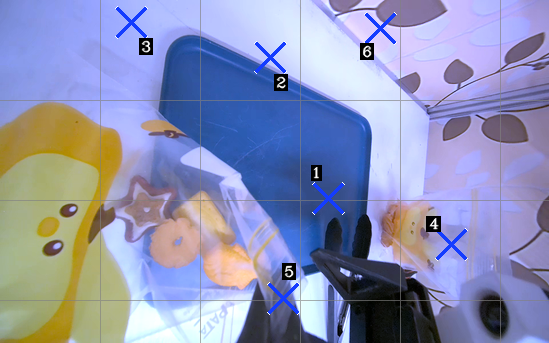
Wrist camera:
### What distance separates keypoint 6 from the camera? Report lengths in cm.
roughly 38.1 cm

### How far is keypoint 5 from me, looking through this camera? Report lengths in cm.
roughly 7.4 cm

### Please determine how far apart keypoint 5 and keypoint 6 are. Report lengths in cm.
roughly 48.5 cm

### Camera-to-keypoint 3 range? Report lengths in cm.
roughly 17.8 cm

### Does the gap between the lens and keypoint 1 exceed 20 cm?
yes

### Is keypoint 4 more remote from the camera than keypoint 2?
yes

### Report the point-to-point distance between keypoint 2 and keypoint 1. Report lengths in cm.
roughly 22.8 cm

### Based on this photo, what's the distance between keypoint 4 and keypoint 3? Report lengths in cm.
roughly 53.4 cm

